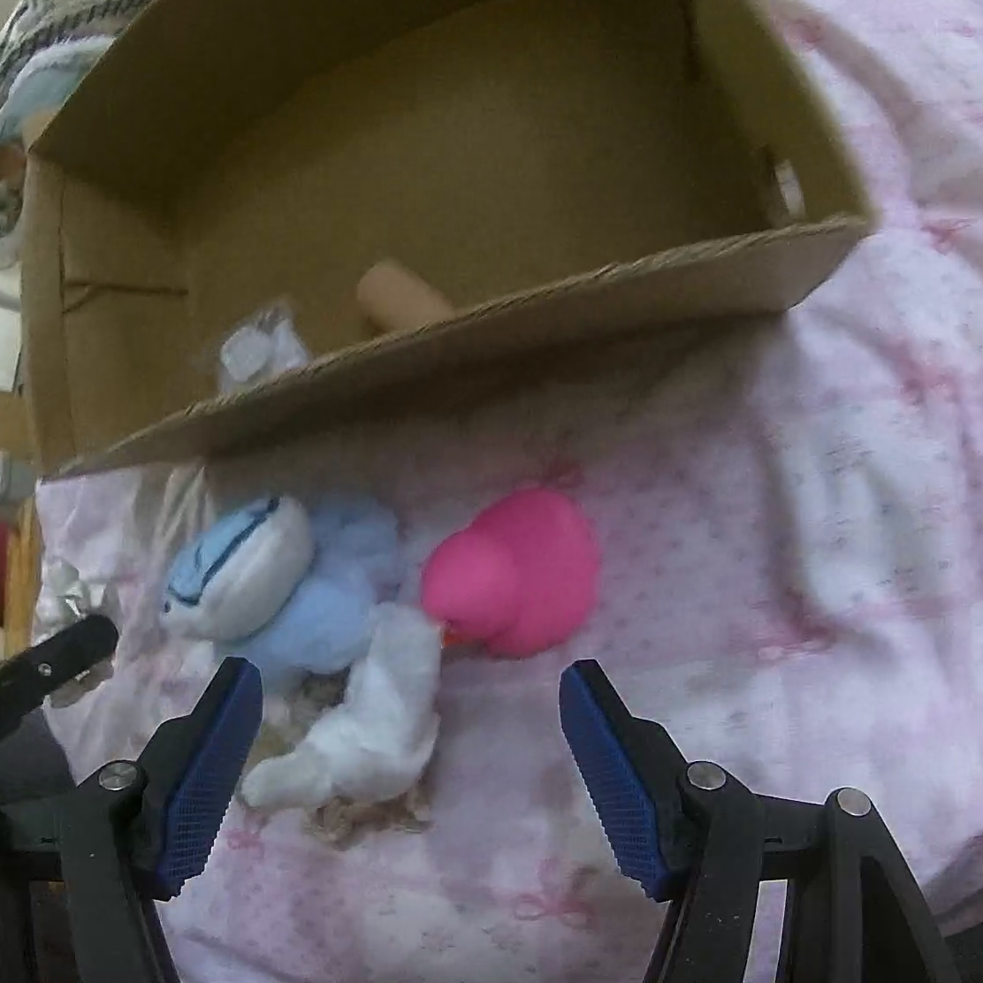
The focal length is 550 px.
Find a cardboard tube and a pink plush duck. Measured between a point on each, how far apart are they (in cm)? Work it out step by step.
Cardboard tube: pixel (399, 301), depth ≈ 19.4 cm
Pink plush duck: pixel (512, 585), depth ≈ 13.5 cm
Gap across the image ≈ 10.5 cm
Depth gap = 19.4 - 13.5 = 5.9 cm
Straight-line distance = √(gap across the image² + depth gap²) = √(10.5² + 5.9²) = 12.0 cm
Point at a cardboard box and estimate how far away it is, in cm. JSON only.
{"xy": [556, 114], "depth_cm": 15.7}
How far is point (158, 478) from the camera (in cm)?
27.9
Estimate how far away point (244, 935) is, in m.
0.168
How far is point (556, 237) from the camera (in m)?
0.169
